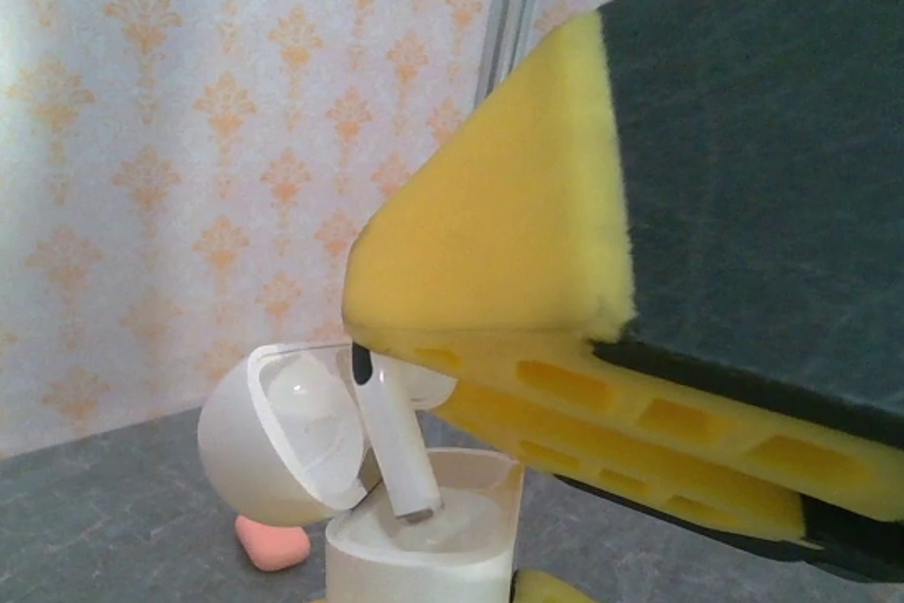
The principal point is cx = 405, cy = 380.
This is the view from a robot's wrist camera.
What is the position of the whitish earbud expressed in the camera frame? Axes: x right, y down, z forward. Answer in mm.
(-2, 6, 75)
